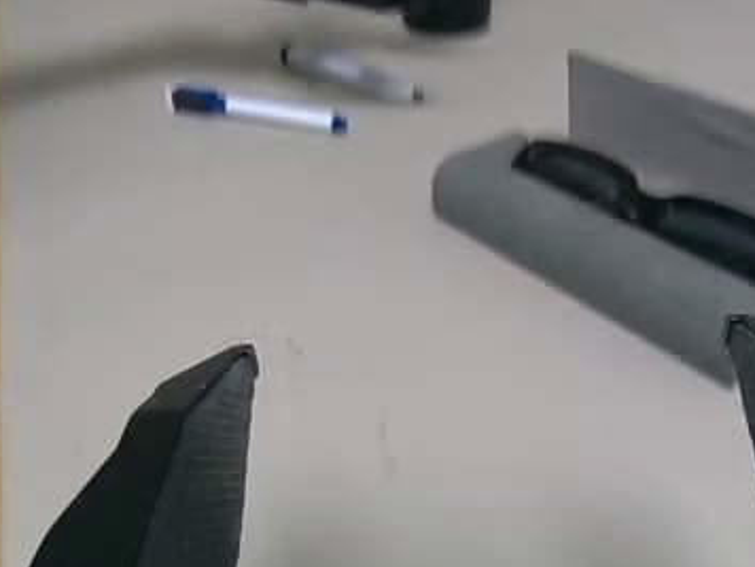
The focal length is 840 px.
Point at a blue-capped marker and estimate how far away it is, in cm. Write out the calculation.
Location: (191, 98)
Edges: (169, 97), (346, 121)
Span in the image = √((346 − 169)² + (121 − 97)²) = 179 px
Actual span ≈ 8.9 cm
Distance = focal length × actual span ÷ span in the image = 840 × 8.9 ÷ 179 = 41.8 cm
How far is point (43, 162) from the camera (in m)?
0.378
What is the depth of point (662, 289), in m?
0.300
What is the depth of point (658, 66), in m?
0.481
